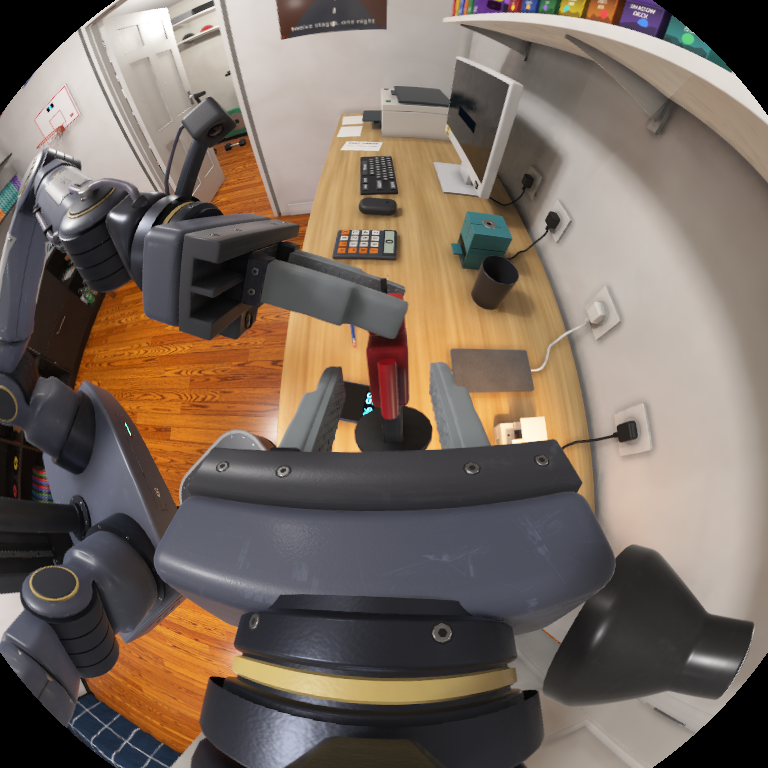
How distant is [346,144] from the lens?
84.0 centimetres

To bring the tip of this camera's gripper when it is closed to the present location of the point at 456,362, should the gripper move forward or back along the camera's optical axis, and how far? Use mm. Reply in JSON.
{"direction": "forward", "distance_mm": 355}

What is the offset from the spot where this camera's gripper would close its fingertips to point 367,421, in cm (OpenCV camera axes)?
(-1.5, 3.2, 5.7)

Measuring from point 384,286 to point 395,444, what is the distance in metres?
0.109

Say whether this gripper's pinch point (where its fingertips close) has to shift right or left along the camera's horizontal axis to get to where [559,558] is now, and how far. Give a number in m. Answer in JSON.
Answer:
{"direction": "right", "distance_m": 0.034}

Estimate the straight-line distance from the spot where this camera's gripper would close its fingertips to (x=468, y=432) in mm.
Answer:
73

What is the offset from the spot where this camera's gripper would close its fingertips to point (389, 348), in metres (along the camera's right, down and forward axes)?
(0.001, -0.017, -0.009)

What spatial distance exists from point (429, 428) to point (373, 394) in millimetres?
62

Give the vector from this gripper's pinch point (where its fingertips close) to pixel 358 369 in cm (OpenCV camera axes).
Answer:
(-4.9, -2.4, 35.9)

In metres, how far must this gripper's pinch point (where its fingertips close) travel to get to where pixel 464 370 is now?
0.381

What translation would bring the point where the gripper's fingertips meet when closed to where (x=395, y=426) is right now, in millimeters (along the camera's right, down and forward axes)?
(6, 31, 25)

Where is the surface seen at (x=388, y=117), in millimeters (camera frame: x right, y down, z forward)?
(18, -1067, 773)

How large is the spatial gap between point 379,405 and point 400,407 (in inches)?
0.56

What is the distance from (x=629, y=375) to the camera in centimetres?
38.0

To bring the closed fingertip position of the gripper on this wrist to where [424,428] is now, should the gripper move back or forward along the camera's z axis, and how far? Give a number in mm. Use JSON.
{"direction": "forward", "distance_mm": 46}

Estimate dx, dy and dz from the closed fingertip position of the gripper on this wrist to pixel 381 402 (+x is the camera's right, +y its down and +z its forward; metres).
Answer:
(-0.003, 0.013, -0.001)

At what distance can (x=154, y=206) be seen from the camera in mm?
100

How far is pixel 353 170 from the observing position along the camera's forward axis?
0.759 metres

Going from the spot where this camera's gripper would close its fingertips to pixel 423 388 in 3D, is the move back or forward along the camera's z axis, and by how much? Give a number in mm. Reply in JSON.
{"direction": "forward", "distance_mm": 349}

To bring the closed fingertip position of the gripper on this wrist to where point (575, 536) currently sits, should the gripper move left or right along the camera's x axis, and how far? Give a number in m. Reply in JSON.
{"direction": "right", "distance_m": 0.040}
